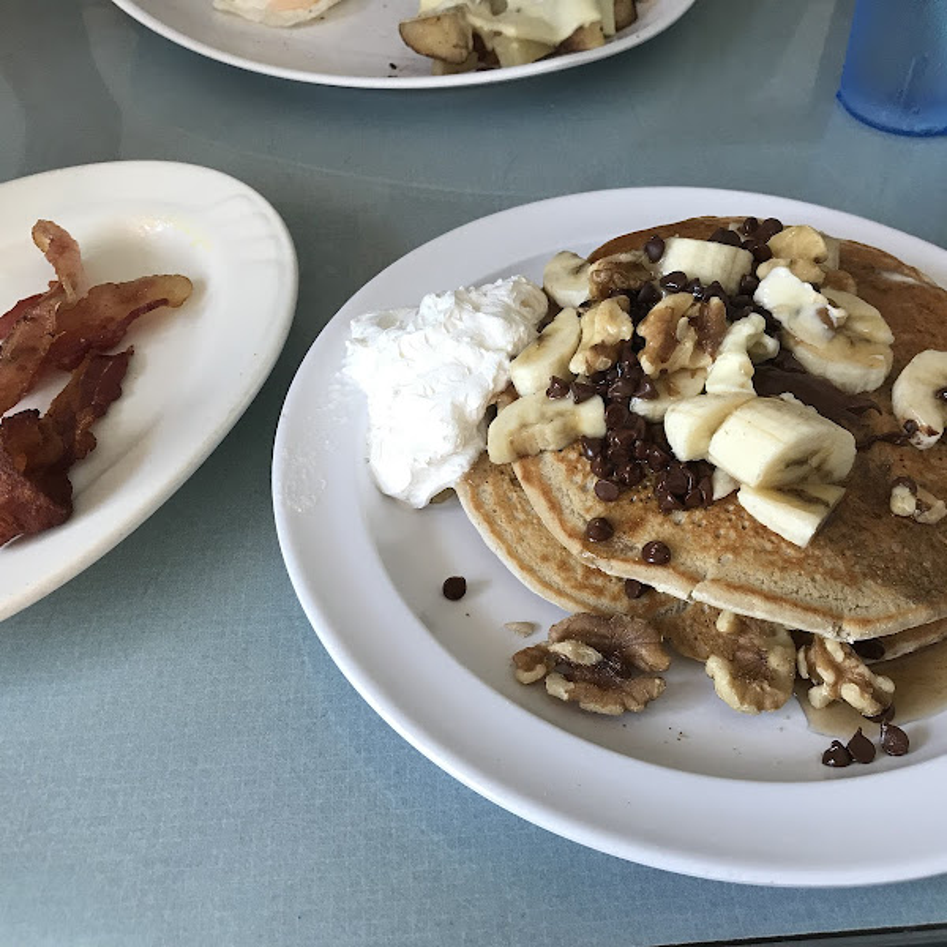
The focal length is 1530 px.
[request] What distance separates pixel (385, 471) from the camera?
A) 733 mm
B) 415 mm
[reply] B) 415 mm
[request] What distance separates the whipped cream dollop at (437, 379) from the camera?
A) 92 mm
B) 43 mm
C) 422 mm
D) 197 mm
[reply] C) 422 mm
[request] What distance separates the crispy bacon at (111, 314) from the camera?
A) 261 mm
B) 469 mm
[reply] B) 469 mm
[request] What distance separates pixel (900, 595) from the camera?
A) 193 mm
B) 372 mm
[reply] B) 372 mm
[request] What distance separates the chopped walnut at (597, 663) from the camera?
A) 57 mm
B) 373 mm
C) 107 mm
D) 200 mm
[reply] B) 373 mm
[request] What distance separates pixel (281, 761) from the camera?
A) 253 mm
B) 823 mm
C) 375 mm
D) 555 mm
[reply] C) 375 mm
